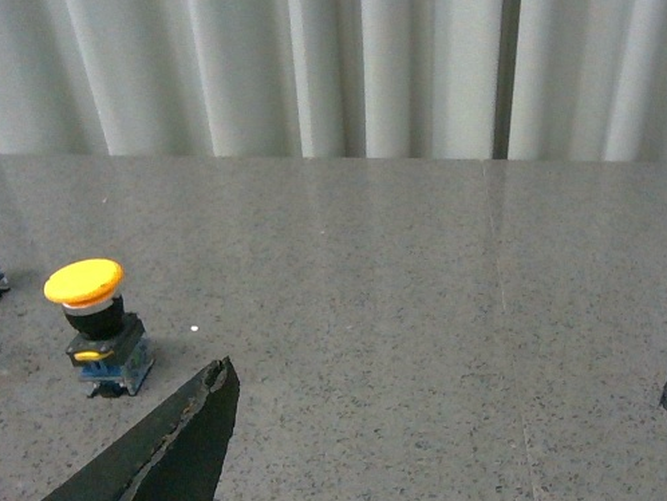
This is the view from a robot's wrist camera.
is the yellow cap at 85,283 left of the jaws
Yes
how far away is the yellow cap at 85,283 from the camera in this shot
Measure in meters. No need to be exact.
0.28
